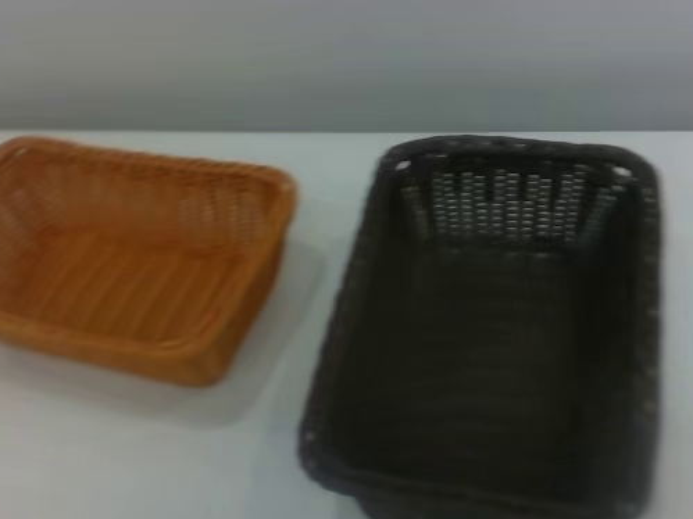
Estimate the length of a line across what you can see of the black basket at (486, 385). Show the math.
True size ≈ 18.9 cm
Opposite edges: (330, 326), (658, 353)
Size in the image = √((658 - 330)² + (353 - 326)²) = 329 px
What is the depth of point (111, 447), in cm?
62.1
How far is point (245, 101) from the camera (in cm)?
83.4
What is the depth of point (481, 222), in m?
0.645
